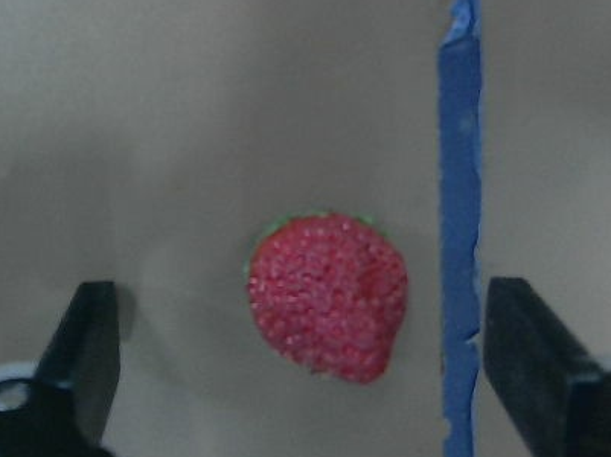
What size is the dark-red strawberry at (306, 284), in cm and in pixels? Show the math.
Physical size ≈ 3.3 cm
Opposite edges: (250, 266), (402, 317)
Size in the image = √((402 − 250)² + (317 − 266)²) = 160 px
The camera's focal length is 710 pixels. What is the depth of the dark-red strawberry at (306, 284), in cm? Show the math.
Depth = focal length × physical size ÷ size in the image = 710 × 3.3 ÷ 160 = 14.6 cm
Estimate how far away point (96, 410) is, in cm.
12.7
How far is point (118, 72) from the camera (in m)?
0.131
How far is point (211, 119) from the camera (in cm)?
13.8
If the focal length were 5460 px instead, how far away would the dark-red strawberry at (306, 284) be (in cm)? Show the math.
Depth = focal length × physical size ÷ size in the image = 5460 × 3.3 ÷ 160 = 112.6 cm
